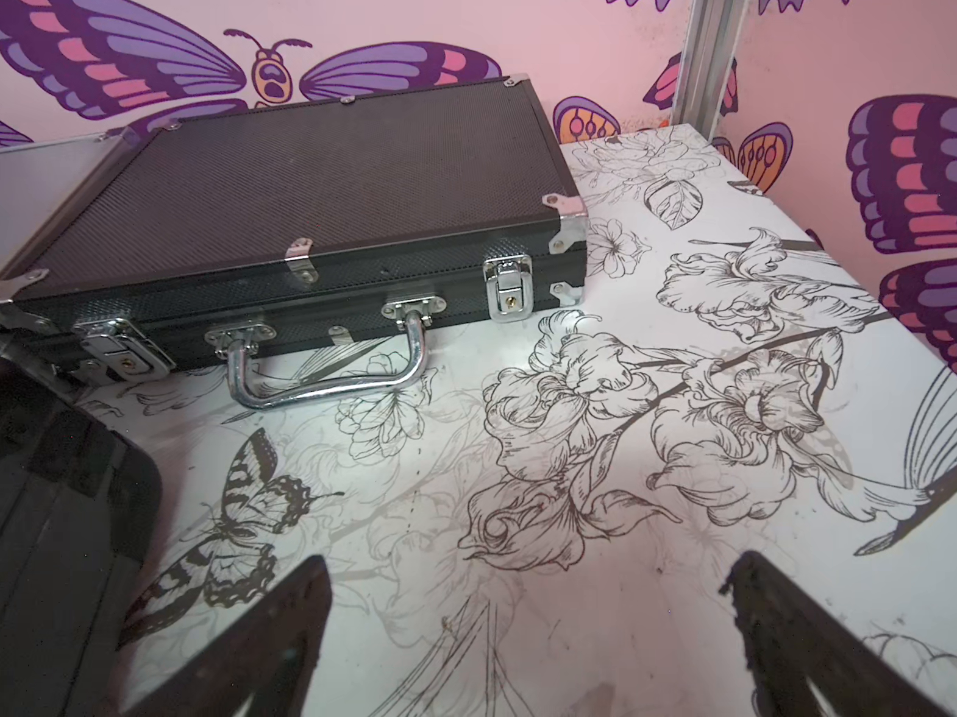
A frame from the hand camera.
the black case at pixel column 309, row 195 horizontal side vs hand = Left.
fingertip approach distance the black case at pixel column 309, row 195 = 18.8 cm.
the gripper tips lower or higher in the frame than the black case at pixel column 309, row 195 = Lower.
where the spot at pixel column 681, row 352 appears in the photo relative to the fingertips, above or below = Above.
